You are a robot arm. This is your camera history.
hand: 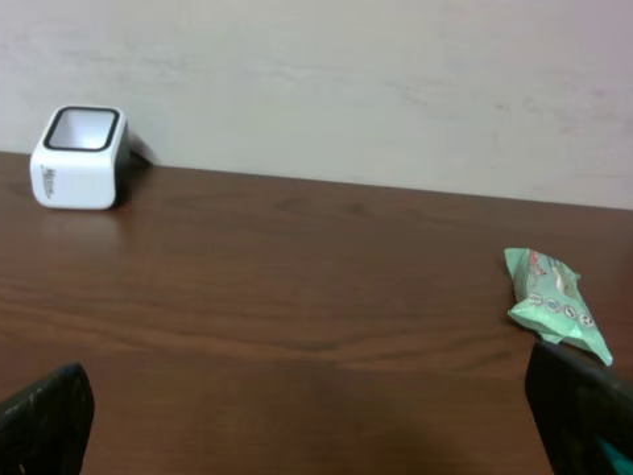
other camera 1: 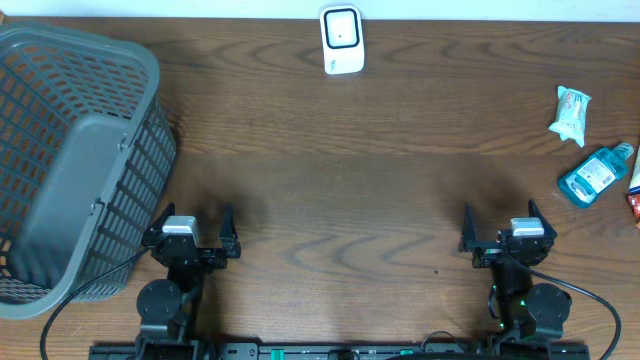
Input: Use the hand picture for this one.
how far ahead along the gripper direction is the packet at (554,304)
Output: 0.237 meters
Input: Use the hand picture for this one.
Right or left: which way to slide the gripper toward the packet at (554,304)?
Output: right
